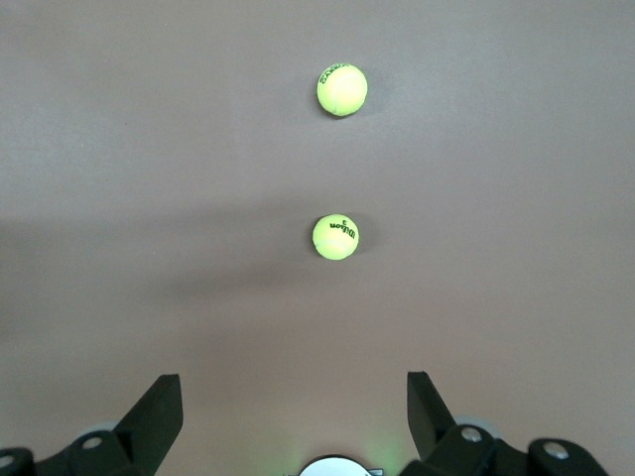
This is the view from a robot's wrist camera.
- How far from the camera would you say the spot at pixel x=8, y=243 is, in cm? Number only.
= 61.7
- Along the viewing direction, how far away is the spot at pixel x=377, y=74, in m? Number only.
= 0.553
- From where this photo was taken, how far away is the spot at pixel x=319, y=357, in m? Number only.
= 0.662
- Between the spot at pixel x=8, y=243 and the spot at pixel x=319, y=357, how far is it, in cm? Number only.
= 54.5
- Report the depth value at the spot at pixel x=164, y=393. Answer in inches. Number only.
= 5.3
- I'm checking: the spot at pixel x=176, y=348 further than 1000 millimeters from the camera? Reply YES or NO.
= NO.
